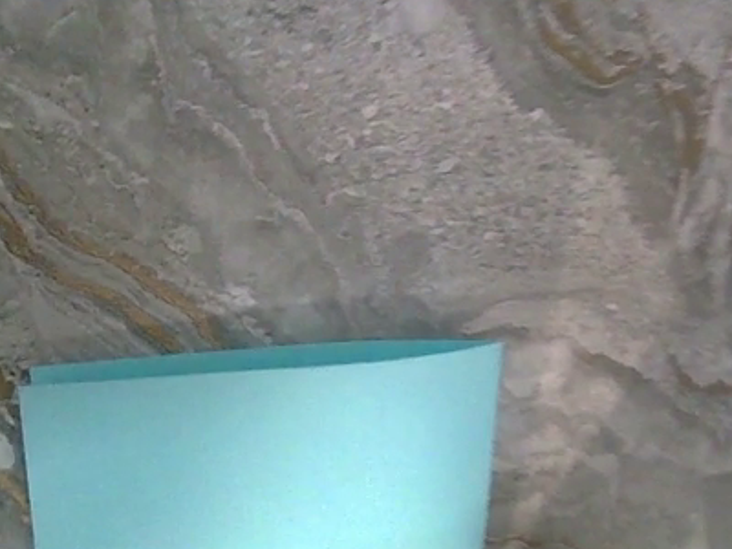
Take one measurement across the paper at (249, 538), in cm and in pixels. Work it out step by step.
Actual span ≈ 10.2 cm
Endpoints: (35, 538), (482, 538)
Span in pixels = 482 − 35 = 447 px
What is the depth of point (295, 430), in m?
0.149
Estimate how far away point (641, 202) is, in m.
0.204
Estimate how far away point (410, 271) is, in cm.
16.6
